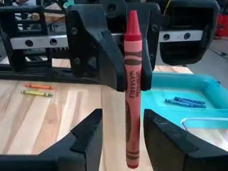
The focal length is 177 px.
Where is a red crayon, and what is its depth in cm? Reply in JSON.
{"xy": [131, 90], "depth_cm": 9.3}
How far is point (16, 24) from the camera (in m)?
0.149
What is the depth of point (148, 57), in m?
0.100
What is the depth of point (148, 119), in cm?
9.4
